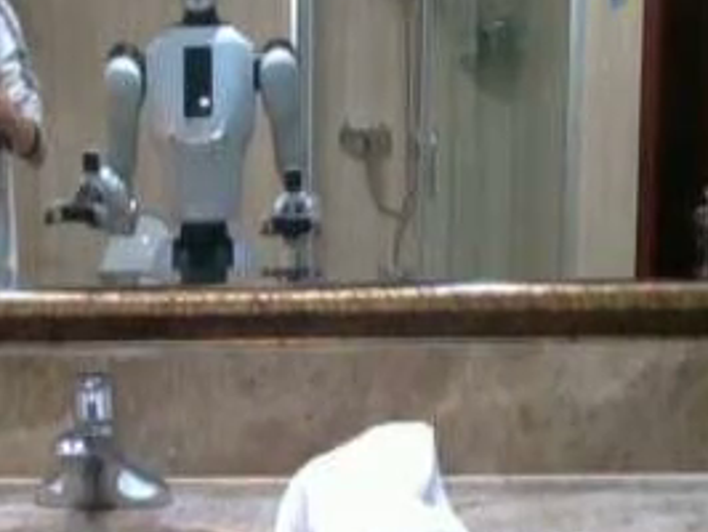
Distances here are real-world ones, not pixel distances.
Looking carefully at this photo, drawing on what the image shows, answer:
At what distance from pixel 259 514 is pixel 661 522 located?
16.59 inches

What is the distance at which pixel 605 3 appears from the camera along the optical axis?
252.7 centimetres

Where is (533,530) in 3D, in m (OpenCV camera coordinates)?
(0.182, 0.204, 0.888)

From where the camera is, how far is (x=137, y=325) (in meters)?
0.992

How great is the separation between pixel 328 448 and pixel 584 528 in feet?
0.974

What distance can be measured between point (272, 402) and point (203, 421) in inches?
3.36

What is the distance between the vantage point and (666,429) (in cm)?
105.2

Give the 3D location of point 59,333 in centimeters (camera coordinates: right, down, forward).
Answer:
(-35.3, 6.0, 98.7)

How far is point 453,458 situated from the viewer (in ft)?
3.386

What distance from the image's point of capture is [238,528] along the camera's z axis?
0.888m

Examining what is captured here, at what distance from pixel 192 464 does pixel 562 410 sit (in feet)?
1.461

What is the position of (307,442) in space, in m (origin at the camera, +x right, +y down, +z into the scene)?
(-0.058, 0.160, 1.020)

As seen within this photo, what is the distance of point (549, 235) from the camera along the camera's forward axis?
2919mm

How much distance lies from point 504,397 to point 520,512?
0.126 metres

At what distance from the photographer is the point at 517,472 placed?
41.09 inches

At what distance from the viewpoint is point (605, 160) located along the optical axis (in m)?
2.527

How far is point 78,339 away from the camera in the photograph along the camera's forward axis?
990 mm
